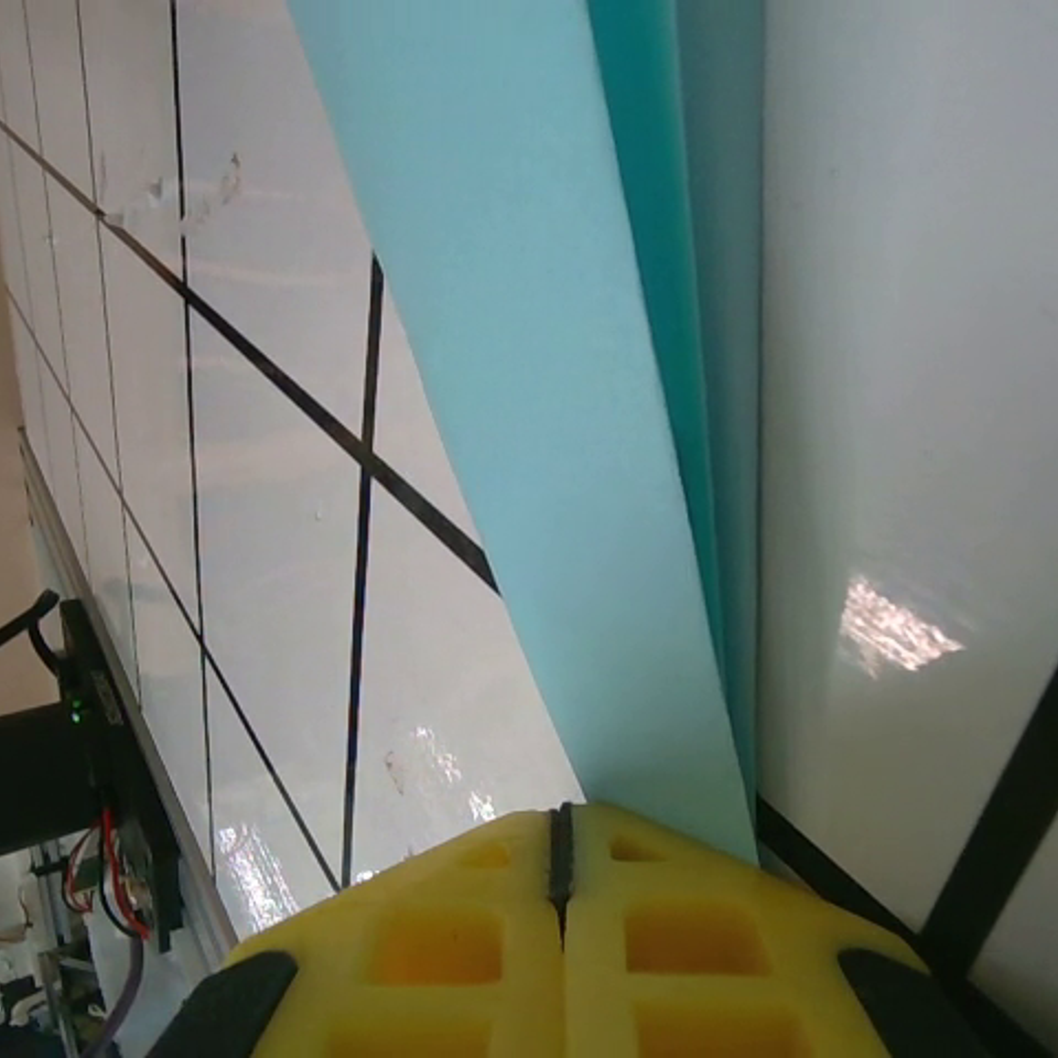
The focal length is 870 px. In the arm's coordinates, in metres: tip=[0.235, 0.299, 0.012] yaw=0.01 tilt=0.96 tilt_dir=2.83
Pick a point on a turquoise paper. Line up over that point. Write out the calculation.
Turquoise paper: at (466, 109)
Where the gripper would land: (616, 837)
Offset right in the image ≈ -0.009 m
Offset up in the image ≈ 0.076 m
Image right, in the arm's axes = (cos(yaw), sin(yaw)) = (cos(0.01), sin(0.01)) = (1.000, 0.010)
Image up, in the arm's axes = (-sin(yaw), cos(yaw)) = (-0.010, 1.000)
Move = offset right × image right + offset up × image up = -0.009 × (1.000, 0.010) + 0.076 × (-0.010, 1.000) = (-0.010, 0.076) m
Goal = tip + move = (0.235, 0.299) + (-0.010, 0.076) = (0.225, 0.375) m
Distance to move = √((-0.010)² + 0.076²) = 0.077 m
Lined up already (within 0.02 m)? 0.077 ≥ 0.02, so no
